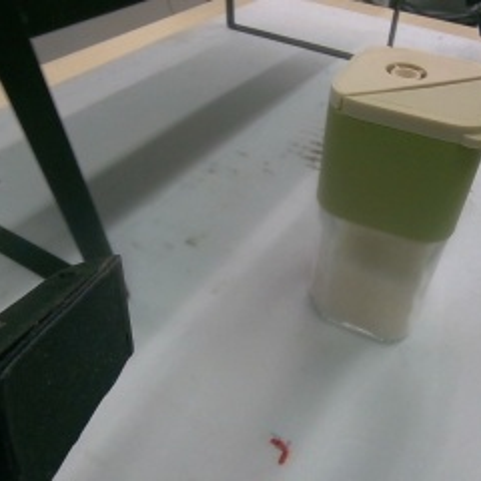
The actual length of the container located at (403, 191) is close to 5.3 inches.
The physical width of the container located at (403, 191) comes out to 2.2 inches.
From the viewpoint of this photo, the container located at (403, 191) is 6.4 inches away.
